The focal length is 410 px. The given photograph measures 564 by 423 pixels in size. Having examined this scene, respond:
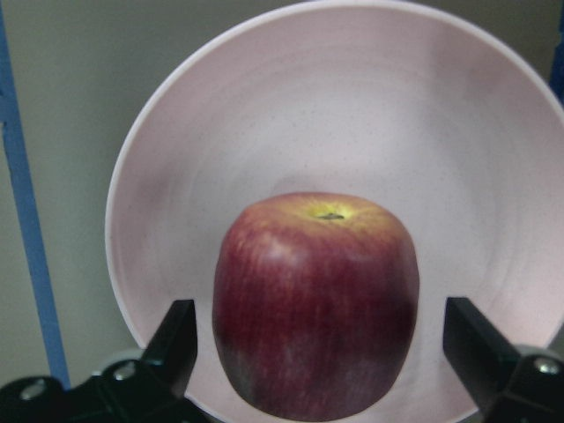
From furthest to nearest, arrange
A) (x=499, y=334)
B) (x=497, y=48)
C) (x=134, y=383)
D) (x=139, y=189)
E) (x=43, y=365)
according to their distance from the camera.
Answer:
(x=43, y=365), (x=139, y=189), (x=497, y=48), (x=499, y=334), (x=134, y=383)

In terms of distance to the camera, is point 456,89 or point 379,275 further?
point 456,89

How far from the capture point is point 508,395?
0.08 metres

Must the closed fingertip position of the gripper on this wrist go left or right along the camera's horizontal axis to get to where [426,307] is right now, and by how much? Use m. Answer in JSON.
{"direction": "right", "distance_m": 0.055}

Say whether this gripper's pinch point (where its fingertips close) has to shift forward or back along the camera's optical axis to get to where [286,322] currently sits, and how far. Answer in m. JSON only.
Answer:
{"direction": "back", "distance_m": 0.037}

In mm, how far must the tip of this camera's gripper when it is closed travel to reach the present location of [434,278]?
67

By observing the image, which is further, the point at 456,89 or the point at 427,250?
the point at 427,250

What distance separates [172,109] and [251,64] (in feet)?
0.11

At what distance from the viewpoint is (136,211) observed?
0.17 meters

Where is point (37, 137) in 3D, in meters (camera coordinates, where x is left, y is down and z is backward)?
(0.112, -0.032, -0.183)

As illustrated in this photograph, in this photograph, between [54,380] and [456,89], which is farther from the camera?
[456,89]

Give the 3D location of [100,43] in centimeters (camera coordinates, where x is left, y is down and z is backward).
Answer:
(7.9, -6.9, -17.1)

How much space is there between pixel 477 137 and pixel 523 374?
0.333 feet

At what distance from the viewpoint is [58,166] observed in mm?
187

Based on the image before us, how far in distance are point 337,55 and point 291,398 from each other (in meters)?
0.12

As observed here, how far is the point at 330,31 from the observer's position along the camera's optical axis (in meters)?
0.15

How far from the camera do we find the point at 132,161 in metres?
0.16

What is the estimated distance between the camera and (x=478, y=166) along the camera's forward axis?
17.4 cm

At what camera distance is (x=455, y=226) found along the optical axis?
0.19 metres

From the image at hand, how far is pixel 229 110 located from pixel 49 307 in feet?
0.46

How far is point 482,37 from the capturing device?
0.460ft

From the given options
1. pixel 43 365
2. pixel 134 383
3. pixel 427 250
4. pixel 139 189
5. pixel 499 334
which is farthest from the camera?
pixel 43 365

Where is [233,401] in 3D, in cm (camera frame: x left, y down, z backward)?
(2.7, 9.1, -19.7)

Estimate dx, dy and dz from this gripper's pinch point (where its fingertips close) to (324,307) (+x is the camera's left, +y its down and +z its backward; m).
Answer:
(0.001, -0.010, 0.038)

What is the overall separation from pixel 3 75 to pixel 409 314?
19.0 centimetres

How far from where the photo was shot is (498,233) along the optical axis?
0.18 metres

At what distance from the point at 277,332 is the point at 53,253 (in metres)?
0.14
